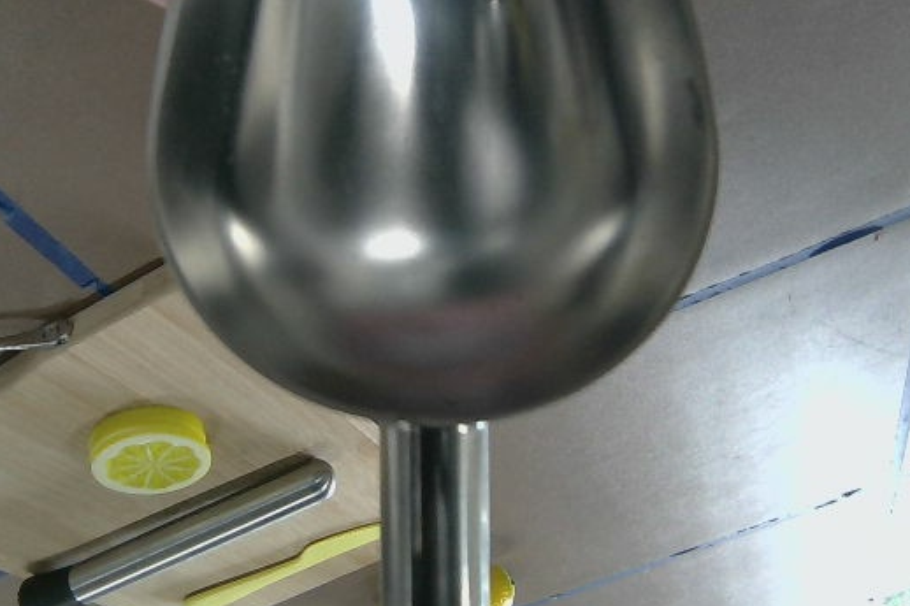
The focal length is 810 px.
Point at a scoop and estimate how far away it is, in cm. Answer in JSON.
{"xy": [433, 134], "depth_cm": 8.9}
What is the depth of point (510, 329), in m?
0.09
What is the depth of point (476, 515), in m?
0.11
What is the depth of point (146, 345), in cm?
37.2
